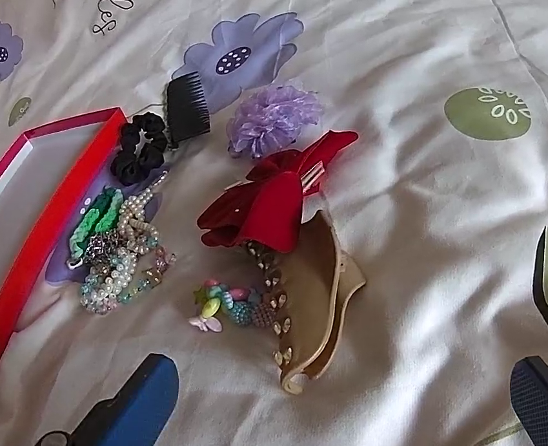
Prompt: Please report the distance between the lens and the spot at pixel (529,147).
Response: 9.0 in

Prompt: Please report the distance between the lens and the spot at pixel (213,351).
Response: 8.0 in

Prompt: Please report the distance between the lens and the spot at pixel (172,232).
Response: 11.5 in

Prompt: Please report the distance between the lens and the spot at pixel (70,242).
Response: 12.8 in

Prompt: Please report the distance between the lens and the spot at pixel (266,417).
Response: 6.6 in

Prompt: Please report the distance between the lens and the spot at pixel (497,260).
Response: 7.2 in

